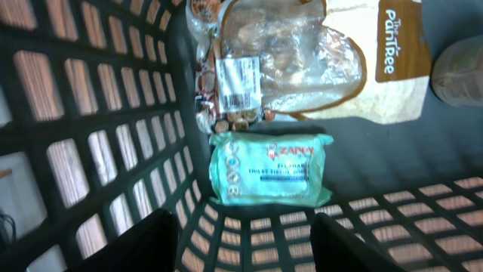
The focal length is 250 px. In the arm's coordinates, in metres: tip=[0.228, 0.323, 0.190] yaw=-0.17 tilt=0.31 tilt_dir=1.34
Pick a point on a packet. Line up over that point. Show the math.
Packet: at (266, 167)
Spot straight below the gripper: (238, 149)
Offset right in the picture: about 0.027 m
Offset up in the picture: about -0.018 m
Picture right, in the arm's axes = (cos(yaw), sin(yaw)) = (cos(-0.17), sin(-0.17)) = (0.986, -0.169)
Picture up, in the arm's axes = (-sin(yaw), cos(yaw)) = (0.169, 0.986)
Move = offset right * picture right + offset up * picture up = 0.027 * (0.986, -0.169) + (-0.018) * (0.169, 0.986) = (0.024, -0.022) m
New position = tip + move = (0.228, 0.323) + (0.024, -0.022) = (0.252, 0.301) m
Distance to move = sqrt(0.024^2 + (-0.022)^2) = 0.033 m
Lined up already (within 0.02 m)? 0.033 >= 0.02, so no
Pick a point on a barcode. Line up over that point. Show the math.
Barcode: at (235, 101)
Spot straight below the gripper: (238, 149)
Offset right in the picture: about -0.003 m
Offset up in the picture: about 0.045 m
Picture right, in the arm's axes = (cos(yaw), sin(yaw)) = (cos(-0.17), sin(-0.17)) = (0.986, -0.169)
Picture up, in the arm's axes = (-sin(yaw), cos(yaw)) = (0.169, 0.986)
Move = offset right * picture right + offset up * picture up = -0.003 * (0.986, -0.169) + 0.045 * (0.169, 0.986) = (0.005, 0.045) m
New position = tip + move = (0.228, 0.323) + (0.005, 0.045) = (0.233, 0.368) m
Distance to move = sqrt(0.005^2 + 0.045^2) = 0.045 m
Lined up already (within 0.02 m)? 0.045 >= 0.02, so no
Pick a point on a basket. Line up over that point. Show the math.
Basket: at (104, 150)
Spot straight below the gripper: (238, 149)
Offset right in the picture: about -0.068 m
Offset up in the picture: about 0.021 m
Picture right, in the arm's axes = (cos(yaw), sin(yaw)) = (cos(-0.17), sin(-0.17)) = (0.986, -0.169)
Picture up, in the arm's axes = (-sin(yaw), cos(yaw)) = (0.169, 0.986)
Move = offset right * picture right + offset up * picture up = -0.068 * (0.986, -0.169) + 0.021 * (0.169, 0.986) = (-0.063, 0.032) m
New position = tip + move = (0.228, 0.323) + (-0.063, 0.032) = (0.165, 0.355) m
Distance to move = sqrt((-0.063)^2 + 0.032^2) = 0.071 m
Lined up already (within 0.02 m)? 0.071 >= 0.02, so no
